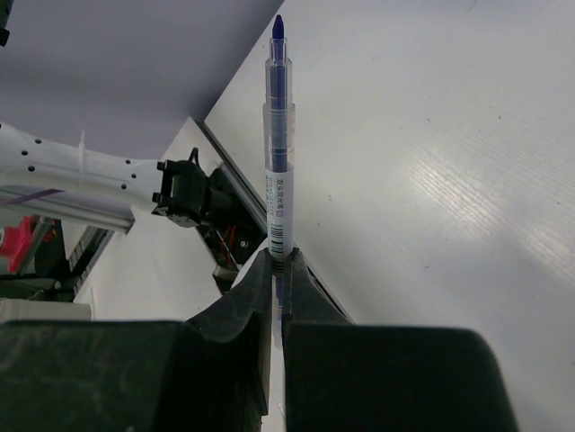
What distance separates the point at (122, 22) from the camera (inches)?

24.0 inches

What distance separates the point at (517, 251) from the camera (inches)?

13.2 inches

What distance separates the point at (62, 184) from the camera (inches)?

17.2 inches

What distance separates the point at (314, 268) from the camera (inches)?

19.0 inches

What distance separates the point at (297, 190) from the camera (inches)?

21.1 inches

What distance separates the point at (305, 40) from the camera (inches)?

24.0 inches

